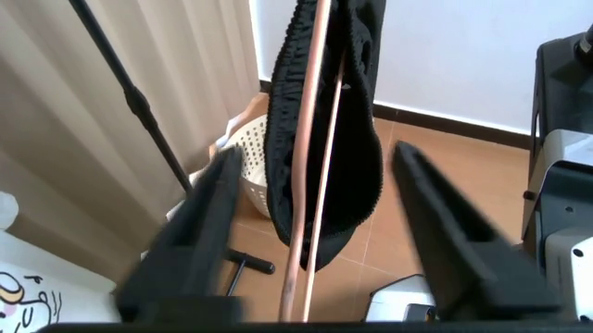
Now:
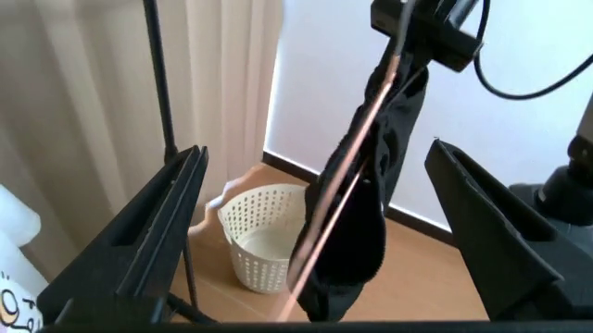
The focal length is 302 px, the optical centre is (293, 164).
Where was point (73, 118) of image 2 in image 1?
[15, 81]
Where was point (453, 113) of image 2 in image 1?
out of view
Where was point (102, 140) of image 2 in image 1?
[66, 100]
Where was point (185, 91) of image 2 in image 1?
[144, 24]
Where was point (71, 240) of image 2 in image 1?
[80, 209]
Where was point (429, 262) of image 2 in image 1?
[453, 158]
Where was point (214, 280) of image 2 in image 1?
[237, 218]
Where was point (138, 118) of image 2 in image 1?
[99, 68]
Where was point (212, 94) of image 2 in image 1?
[178, 23]
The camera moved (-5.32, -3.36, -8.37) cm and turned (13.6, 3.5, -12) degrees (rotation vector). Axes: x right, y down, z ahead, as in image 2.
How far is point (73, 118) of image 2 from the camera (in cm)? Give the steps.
Same point in image 1: (15, 81)
Lens distortion: small
With the camera's turn undone = (15, 81) rotated by (-13.6, -3.5, 12) degrees = (13, 95)
Disparity in x = 13 - 73 = -60 px
Pixels from centre = 13 - 293 = -280 px
Depth = (focal length × move right - pixels from centre × move ahead) / disparity = (302 × (-5.32) - (-280) × (-8.37)) / (-60) = (-1606.64 - 2343.6) / (-60) = -3950.24 / (-60) = 65.8 cm
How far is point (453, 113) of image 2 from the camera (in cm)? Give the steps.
Same point in image 1: out of view, so can't triangulate
Depth ≈ 128.7 cm
